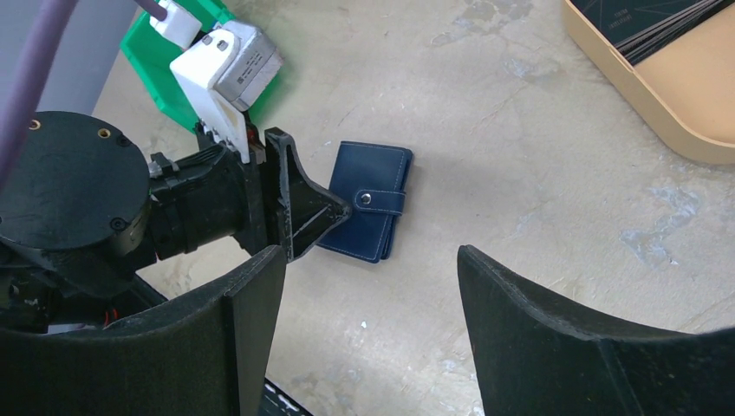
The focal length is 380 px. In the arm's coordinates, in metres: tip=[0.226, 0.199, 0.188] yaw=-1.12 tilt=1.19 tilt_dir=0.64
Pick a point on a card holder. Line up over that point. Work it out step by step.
Card holder: at (374, 165)
Spot straight below the gripper: (467, 281)
Error right in the picture ≈ -0.071 m
Error up in the picture ≈ 0.103 m
Picture right, in the arm's axes = (cos(yaw), sin(yaw)) = (cos(-1.12), sin(-1.12)) = (0.436, -0.900)
Picture up, in the arm's axes = (-sin(yaw), cos(yaw)) = (0.900, 0.436)
Move = error right × picture right + error up × picture up = -0.071 × (0.436, -0.900) + 0.103 × (0.900, 0.436) = (0.062, 0.109) m
New position = tip + move = (0.226, 0.199) + (0.062, 0.109) = (0.288, 0.308) m
Distance to move = √(0.062² + 0.109²) = 0.125 m
Lined up to begin with (within 0.02 m)? 0.125 ≥ 0.02, so no
